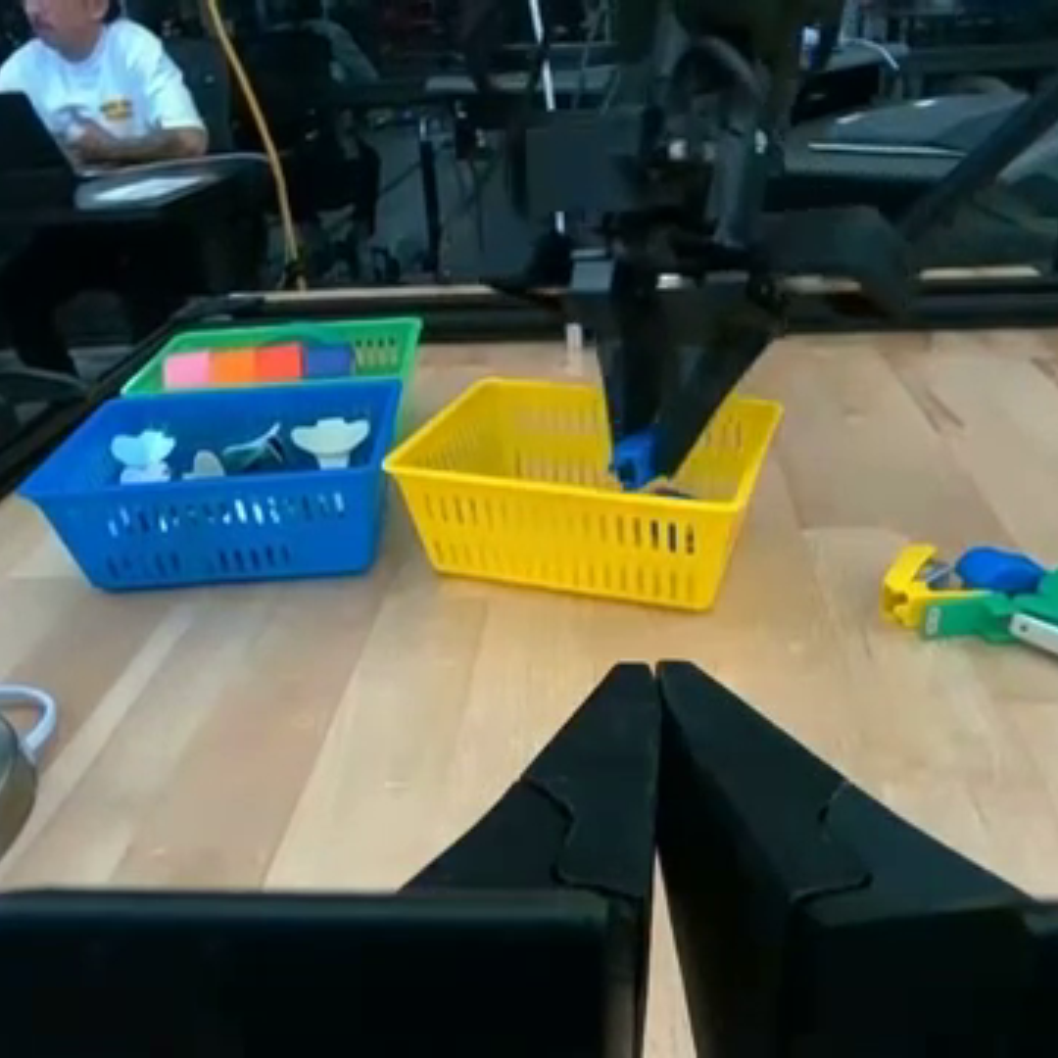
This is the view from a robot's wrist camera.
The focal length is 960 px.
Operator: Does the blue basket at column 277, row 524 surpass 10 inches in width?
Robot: No
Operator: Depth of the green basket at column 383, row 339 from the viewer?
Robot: 23.1 inches or so.
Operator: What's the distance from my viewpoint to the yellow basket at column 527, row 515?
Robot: 14.9 inches or so.
